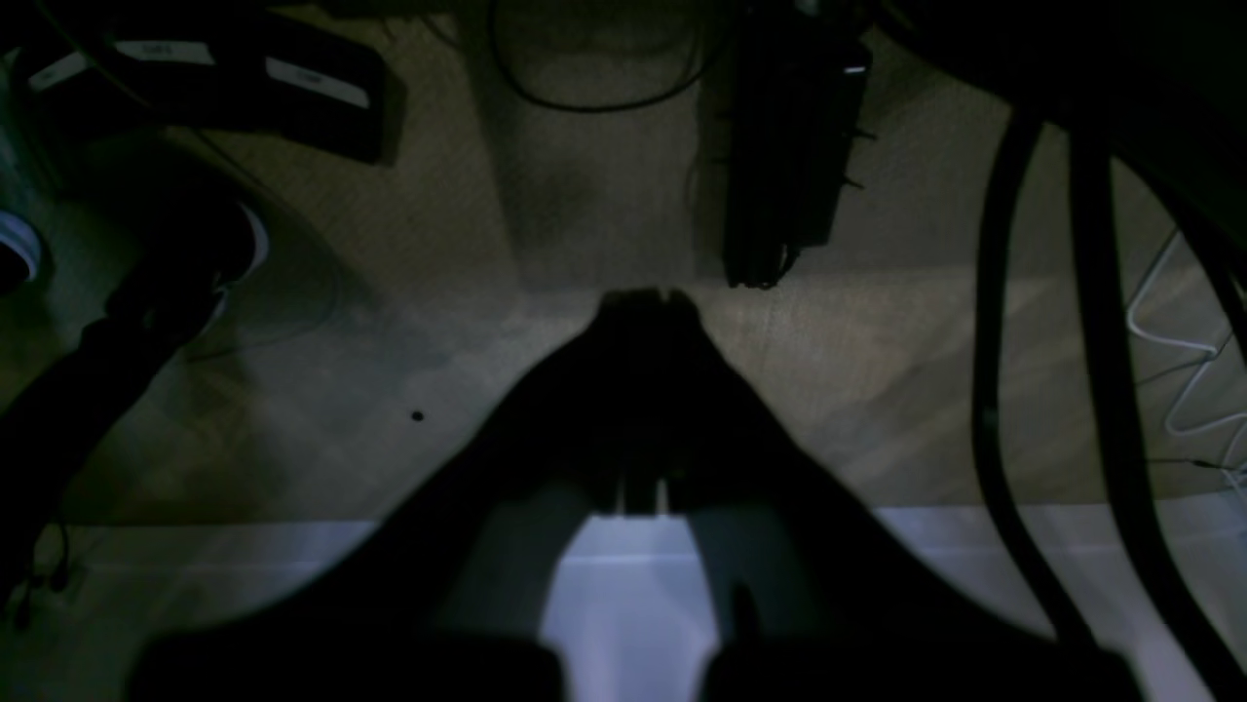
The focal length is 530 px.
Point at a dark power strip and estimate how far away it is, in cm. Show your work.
Location: (789, 145)
Edges: (732, 137), (847, 154)
Size in pixels = √((847 − 732)² + (154 − 137)²) = 116 px
Real size ≈ 11.6 cm
Distance = focal length × real size / size in pixels = 530 × 11.6 / 116 = 53.0 cm
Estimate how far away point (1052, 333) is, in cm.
82.2
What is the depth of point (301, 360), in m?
0.830
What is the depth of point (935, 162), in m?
0.606
